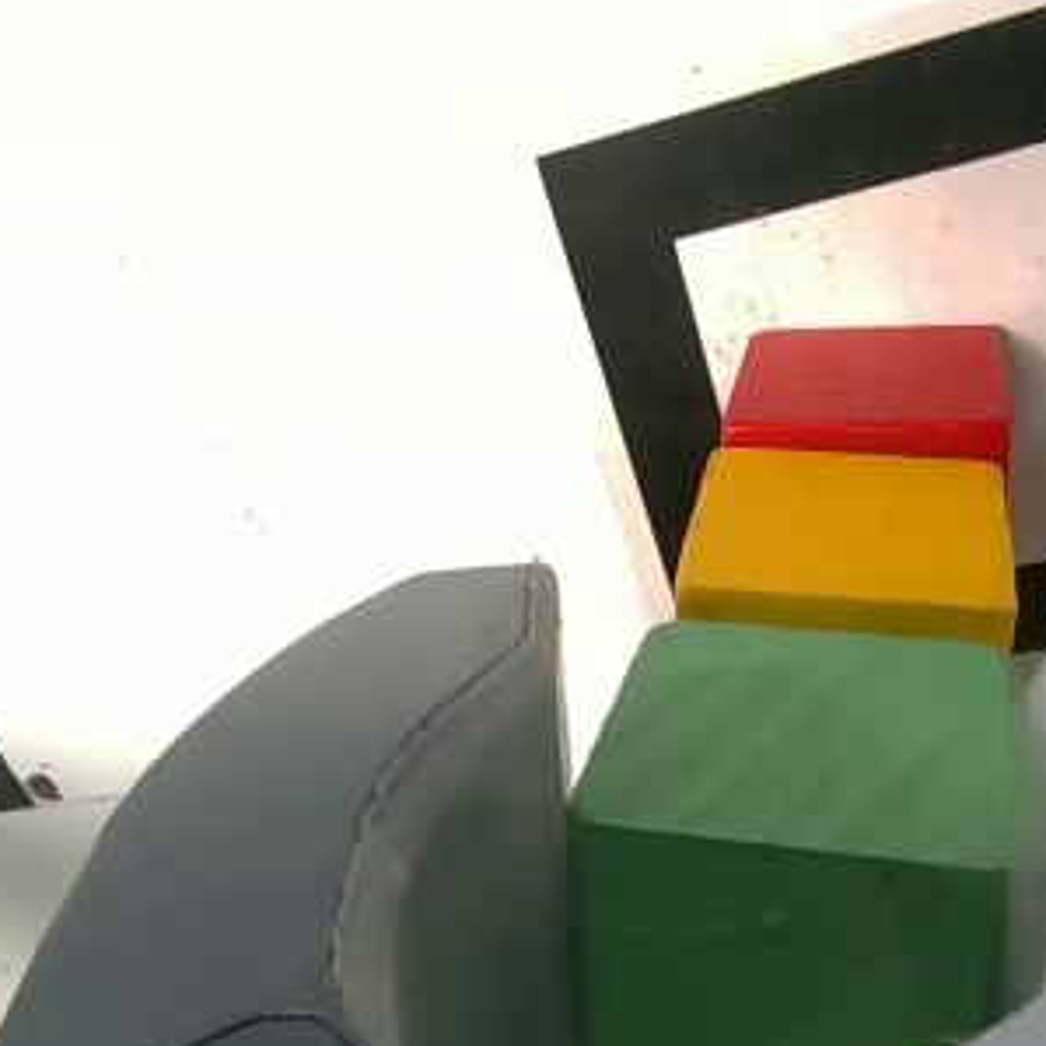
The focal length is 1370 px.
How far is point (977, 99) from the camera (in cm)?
19.9
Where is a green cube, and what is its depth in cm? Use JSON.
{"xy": [795, 799], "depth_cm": 12.3}
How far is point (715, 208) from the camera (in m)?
0.216
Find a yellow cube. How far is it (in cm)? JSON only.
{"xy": [858, 543], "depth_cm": 17.0}
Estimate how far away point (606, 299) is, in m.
0.229
